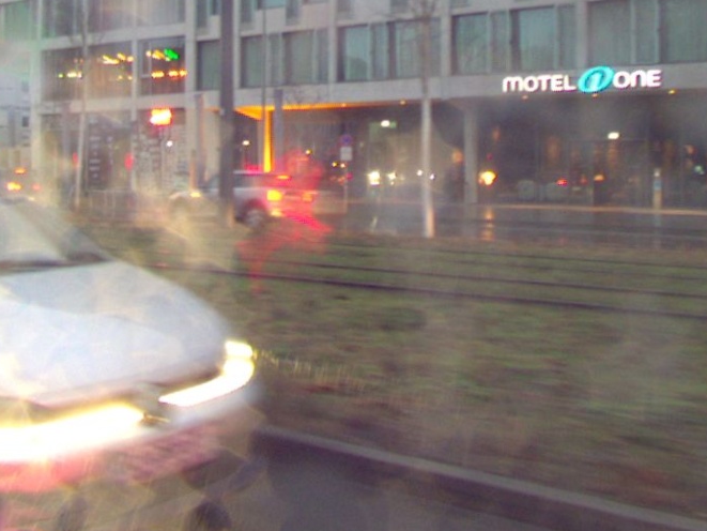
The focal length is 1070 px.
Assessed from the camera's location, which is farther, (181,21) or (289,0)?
(181,21)

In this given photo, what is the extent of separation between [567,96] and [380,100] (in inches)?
329

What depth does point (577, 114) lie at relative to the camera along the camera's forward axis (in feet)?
138

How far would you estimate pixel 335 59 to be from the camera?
45978mm

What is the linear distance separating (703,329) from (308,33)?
39.7 meters

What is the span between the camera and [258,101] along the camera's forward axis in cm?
4861

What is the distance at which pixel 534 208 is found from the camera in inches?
1706

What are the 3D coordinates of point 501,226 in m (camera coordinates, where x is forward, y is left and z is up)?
(35.38, -4.74, 1.30)

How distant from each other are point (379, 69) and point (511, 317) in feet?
119

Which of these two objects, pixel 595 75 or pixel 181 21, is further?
pixel 181 21

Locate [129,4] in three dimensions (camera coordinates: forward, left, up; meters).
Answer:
(56.58, 12.27, 13.82)

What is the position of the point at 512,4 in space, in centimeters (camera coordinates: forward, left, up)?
(4093, -611, 974)

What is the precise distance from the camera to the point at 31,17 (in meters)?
61.8

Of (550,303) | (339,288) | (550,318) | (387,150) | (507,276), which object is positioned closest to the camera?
(550,318)

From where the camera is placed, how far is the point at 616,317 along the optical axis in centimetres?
917

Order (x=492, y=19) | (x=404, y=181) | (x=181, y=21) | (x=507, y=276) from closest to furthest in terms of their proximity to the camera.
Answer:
1. (x=507, y=276)
2. (x=492, y=19)
3. (x=181, y=21)
4. (x=404, y=181)

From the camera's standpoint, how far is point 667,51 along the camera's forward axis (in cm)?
3785

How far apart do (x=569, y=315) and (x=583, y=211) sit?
3312 cm

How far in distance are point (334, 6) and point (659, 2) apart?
1414 cm

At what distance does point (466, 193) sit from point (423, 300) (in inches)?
1364

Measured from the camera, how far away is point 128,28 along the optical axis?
186 ft

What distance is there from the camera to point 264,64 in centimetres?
4837

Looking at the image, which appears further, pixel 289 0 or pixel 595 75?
pixel 289 0
